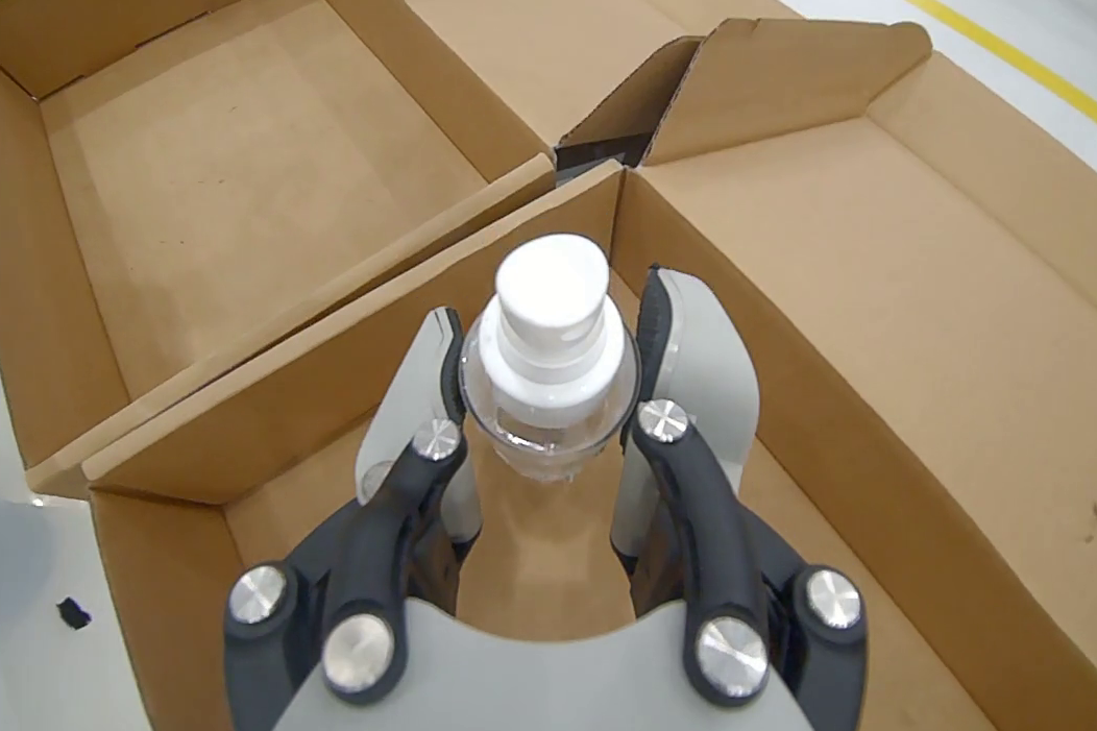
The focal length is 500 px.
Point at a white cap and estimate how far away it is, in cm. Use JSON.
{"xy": [550, 333], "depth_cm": 8.3}
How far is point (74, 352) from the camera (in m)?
0.207
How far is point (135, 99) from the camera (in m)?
0.312
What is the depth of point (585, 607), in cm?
19.0
